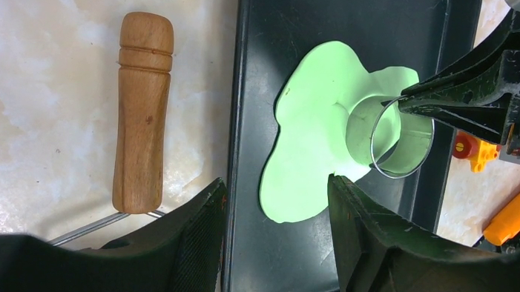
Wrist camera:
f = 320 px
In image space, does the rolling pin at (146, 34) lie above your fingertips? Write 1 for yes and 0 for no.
1

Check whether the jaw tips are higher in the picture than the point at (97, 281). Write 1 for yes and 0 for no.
1

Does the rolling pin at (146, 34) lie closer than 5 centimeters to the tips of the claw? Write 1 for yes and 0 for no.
0

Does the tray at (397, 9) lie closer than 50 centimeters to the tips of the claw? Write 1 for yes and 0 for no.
1

